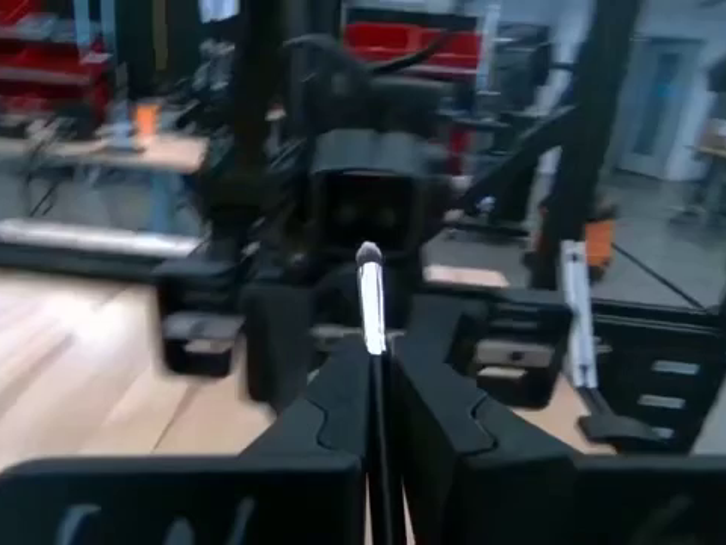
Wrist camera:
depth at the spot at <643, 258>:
11 ft.
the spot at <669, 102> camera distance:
14 ft.
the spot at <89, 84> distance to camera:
11 ft.
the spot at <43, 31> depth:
11 ft.
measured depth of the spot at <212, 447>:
1 ft.
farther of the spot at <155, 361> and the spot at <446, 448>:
The spot at <155, 361>.
